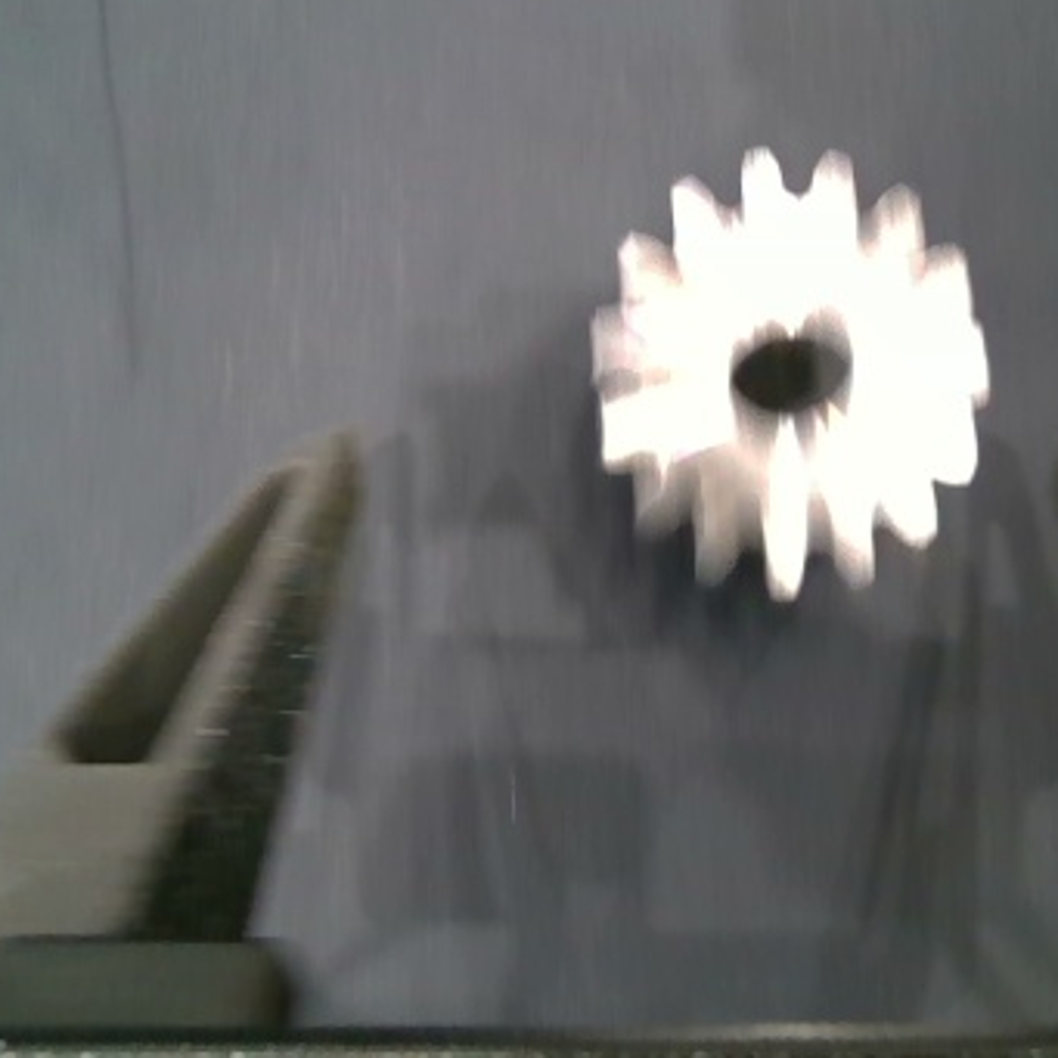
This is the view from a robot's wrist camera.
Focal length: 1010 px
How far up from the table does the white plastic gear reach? 1.0 inches
